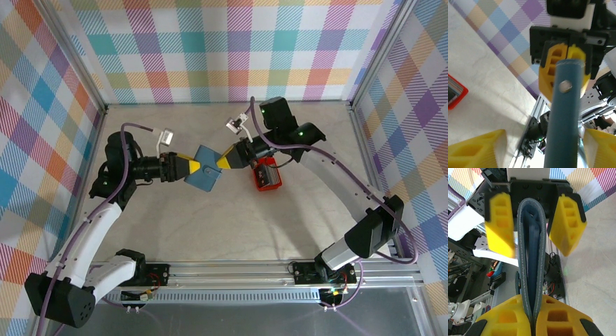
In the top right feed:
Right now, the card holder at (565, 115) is 29mm from the gripper tips.
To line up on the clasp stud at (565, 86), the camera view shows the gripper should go up.
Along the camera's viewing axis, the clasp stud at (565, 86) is 77mm out.
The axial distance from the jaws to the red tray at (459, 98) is 268mm.
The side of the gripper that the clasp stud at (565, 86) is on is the right.
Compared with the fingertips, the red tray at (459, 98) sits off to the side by 244mm to the left.
